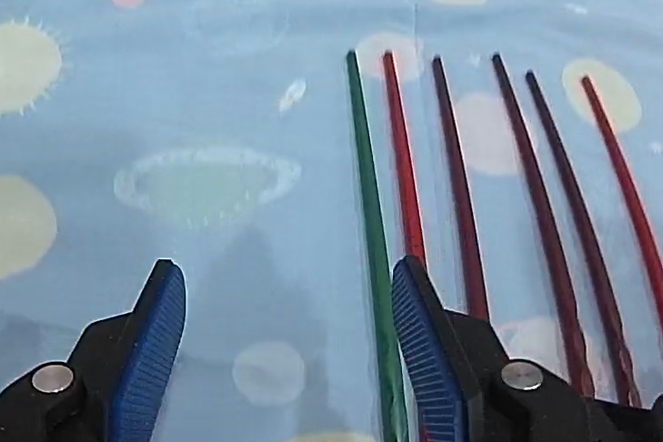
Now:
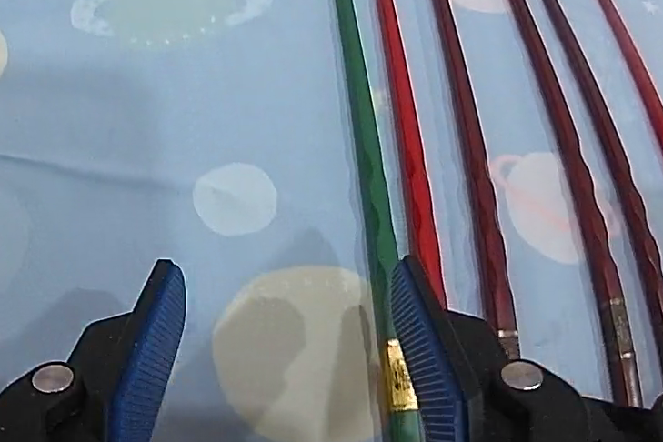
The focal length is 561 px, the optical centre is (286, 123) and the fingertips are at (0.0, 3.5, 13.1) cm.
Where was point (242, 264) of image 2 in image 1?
[274, 430]
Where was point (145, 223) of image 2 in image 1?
[190, 393]
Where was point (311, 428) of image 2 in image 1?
out of view
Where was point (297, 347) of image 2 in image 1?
out of view
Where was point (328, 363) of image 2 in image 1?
out of view
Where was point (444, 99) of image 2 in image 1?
[455, 271]
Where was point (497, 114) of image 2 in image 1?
[502, 281]
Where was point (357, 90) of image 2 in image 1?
[377, 267]
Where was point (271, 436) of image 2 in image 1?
out of view
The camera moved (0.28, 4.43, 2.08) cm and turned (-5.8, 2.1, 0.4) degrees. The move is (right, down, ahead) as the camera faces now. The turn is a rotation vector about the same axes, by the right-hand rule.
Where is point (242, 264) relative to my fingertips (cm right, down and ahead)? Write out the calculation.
Match in image 1: (274, 430)
Lens distortion: too large to triangulate
Depth by eye ≈ 15.2 cm
Right of the camera = (x - centre x) × depth / focal length = (242 - 286) × 15.2 / 561 = -1.2 cm
Down from the camera = (y - centre y) × depth / focal length = (264 - 123) × 15.2 / 561 = 3.8 cm
Offset = (right, down, depth) - fingertips = (-1.2, 3.8, 15.2) - (0.0, 3.5, 13.1) = (-1.2, 0.3, 2.1) cm
Would closing now pinch that exact spot? no
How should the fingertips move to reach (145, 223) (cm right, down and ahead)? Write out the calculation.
Match in image 1: (190, 393)
Lens distortion: too large to triangulate
Depth by eye ≈ 15.6 cm
Right of the camera = (x - centre x) × depth / focal length = (145 - 286) × 15.6 / 561 = -3.9 cm
Down from the camera = (y - centre y) × depth / focal length = (223 - 123) × 15.6 / 561 = 2.8 cm
Offset = (right, down, depth) - fingertips = (-3.9, 2.8, 15.6) - (0.0, 3.5, 13.1) = (-3.9, -0.7, 2.5) cm
Would closing now pinch that exact spot? no
